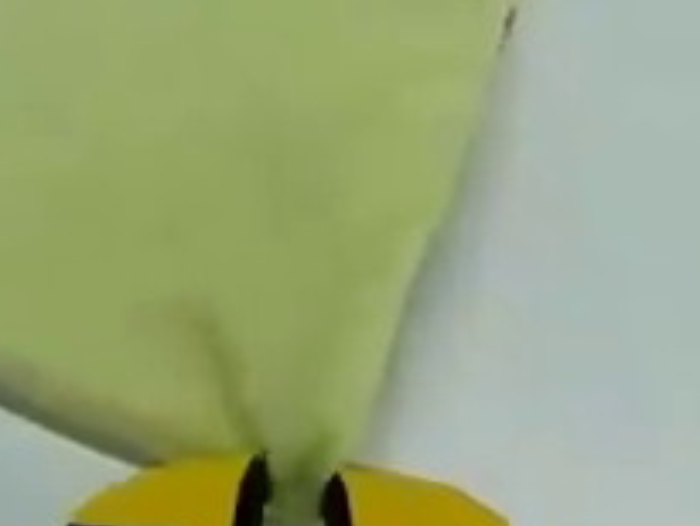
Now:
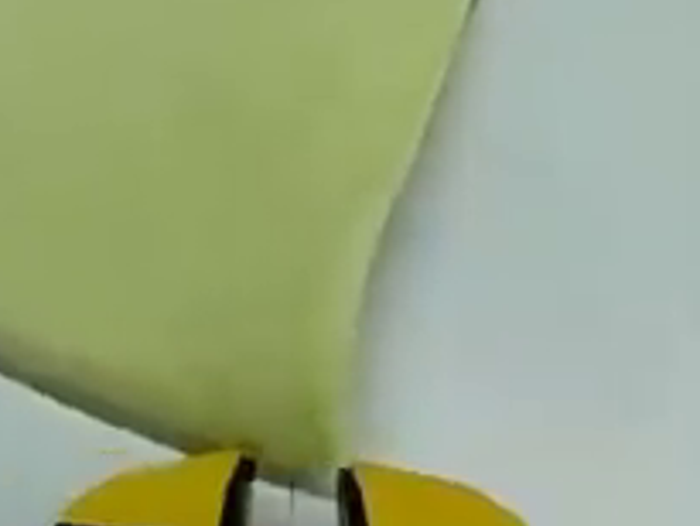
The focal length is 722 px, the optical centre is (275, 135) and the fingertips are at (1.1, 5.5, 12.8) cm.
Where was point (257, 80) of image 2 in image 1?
[273, 114]
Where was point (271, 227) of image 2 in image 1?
[284, 270]
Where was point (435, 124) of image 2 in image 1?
[468, 162]
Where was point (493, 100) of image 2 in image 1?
[518, 144]
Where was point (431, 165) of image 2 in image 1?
[454, 210]
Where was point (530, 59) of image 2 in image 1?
[557, 103]
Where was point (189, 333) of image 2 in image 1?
[193, 372]
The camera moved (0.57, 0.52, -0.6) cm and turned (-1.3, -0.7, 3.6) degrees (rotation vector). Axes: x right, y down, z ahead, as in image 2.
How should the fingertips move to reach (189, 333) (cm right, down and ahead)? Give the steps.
Same point in image 1: (193, 372)
Lens distortion: too large to triangulate
Depth ≈ 15.2 cm
Right of the camera ≈ -1.9 cm
Down from the camera ≈ 4.3 cm
Offset = (right, down, depth) − fingertips = (-1.9, 4.3, 15.2) − (1.1, 5.5, 12.8) = (-3.0, -1.2, 2.4) cm
Between the fingers? no
